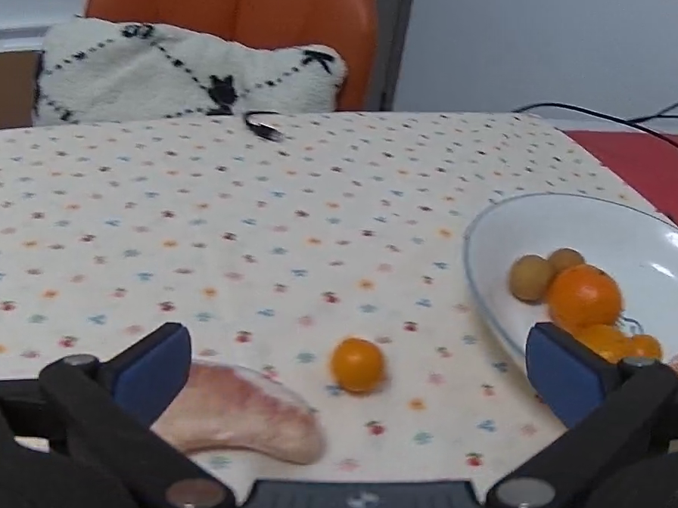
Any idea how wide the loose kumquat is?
around 2.5 centimetres
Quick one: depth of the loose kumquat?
around 24.7 centimetres
